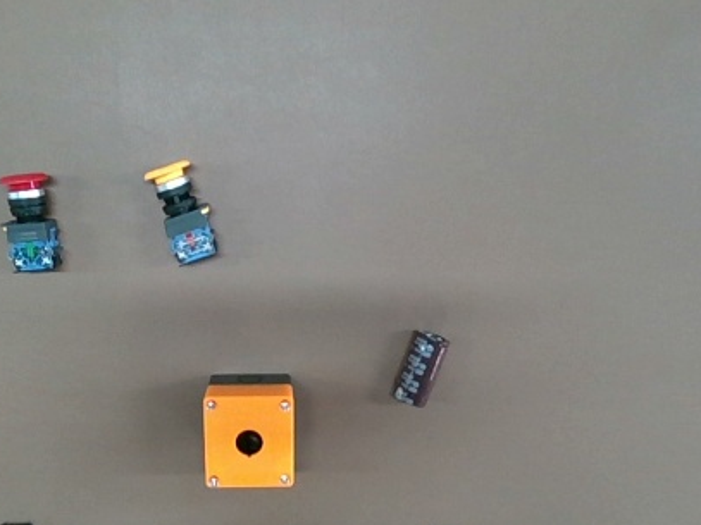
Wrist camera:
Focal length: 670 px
### Planning a pinch grasp: is the orange box near (248,407) narrower than the 3 centimeters finger gap?
No

### Depth of the orange box near (248,407) from the viewer? Measure in centimetres.
53.2

